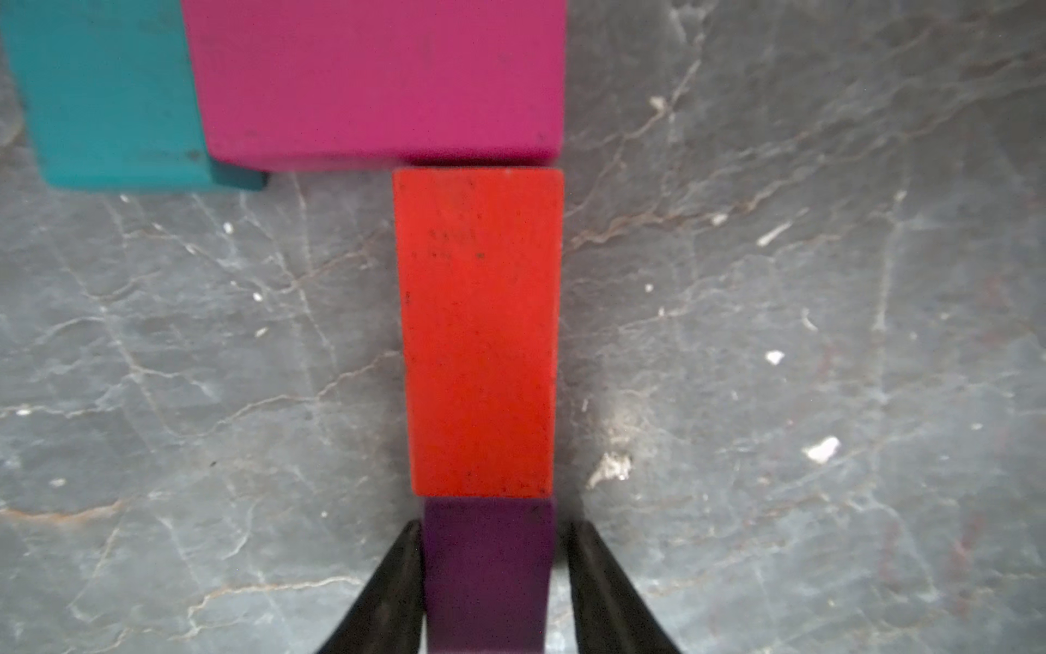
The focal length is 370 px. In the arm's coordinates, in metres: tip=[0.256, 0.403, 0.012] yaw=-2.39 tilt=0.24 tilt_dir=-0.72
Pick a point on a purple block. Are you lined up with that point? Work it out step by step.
Purple block: pixel (486, 572)
Going straight down, the gripper lands at: (509, 537)
Error right in the image ~ -0.005 m
Error up in the image ~ 0.003 m
Image right, in the arm's axes = (cos(yaw), sin(yaw)) = (cos(-2.39), sin(-2.39)) = (-0.731, -0.683)
Image up, in the arm's axes = (-sin(yaw), cos(yaw)) = (0.683, -0.731)
Move = error right * image right + error up * image up = -0.005 * (-0.731, -0.683) + 0.003 * (0.683, -0.731) = (0.006, 0.001) m
Target = tip + move = (0.256, 0.403) + (0.006, 0.001) = (0.262, 0.404) m
Distance to move = sqrt(0.006**2 + 0.001**2) = 0.006 m
Lined up (within 0.02 m)? 0.006 < 0.02, so yes
